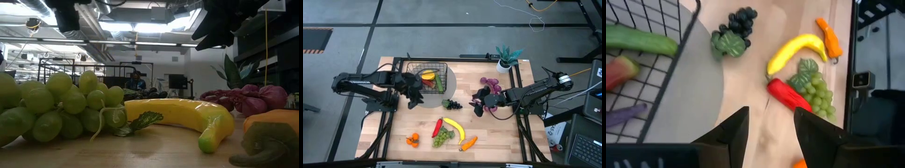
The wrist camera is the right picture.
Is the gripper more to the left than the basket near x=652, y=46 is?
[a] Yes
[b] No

[b]

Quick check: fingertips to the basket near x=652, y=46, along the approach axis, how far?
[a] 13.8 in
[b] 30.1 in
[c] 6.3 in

[c]

